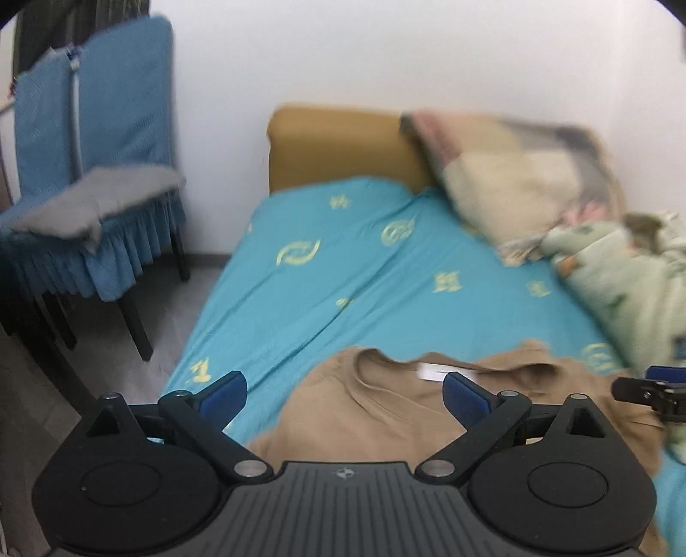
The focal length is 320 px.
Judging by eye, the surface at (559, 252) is 47.5 cm from the camera.
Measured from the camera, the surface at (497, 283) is 36.7 cm away.
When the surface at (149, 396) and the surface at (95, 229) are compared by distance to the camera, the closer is the surface at (95, 229).
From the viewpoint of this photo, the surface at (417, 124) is 58.9 cm away.
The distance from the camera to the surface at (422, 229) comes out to 44.2 cm.
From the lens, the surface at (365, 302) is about 30.6 cm away.
